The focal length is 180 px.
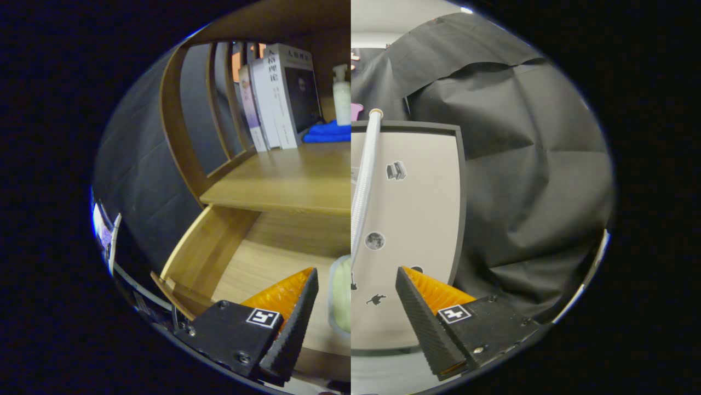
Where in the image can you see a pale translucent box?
[339, 293]

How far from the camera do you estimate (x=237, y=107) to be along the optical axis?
243 mm

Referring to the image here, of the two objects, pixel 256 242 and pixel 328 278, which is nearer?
pixel 328 278

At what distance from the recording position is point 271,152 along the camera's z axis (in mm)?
308

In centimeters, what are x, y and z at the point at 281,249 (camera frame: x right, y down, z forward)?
(-12.0, 9.2, 25.8)

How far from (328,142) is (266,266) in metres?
0.27

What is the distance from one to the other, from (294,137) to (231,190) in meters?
0.16

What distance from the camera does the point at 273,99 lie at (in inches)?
9.61

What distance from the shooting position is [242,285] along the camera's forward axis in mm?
190

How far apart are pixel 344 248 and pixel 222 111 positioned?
0.36m

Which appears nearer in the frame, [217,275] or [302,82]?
[217,275]

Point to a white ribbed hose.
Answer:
(364, 175)

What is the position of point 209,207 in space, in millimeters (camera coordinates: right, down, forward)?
(-227, 14, 203)

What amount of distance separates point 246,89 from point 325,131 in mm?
207

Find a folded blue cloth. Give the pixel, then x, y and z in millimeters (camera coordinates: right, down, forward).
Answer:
[329,133], at (-49, -144, 309)

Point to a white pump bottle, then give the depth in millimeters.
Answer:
(342,96), 327 millimeters

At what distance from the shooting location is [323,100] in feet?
1.23

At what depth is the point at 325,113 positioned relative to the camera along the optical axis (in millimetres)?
401

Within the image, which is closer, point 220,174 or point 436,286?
point 436,286

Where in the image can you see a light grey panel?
(421, 208)

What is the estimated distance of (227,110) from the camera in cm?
22.2

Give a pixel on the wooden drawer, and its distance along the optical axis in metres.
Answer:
[219, 258], 0.205 metres

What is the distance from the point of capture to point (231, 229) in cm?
24.6
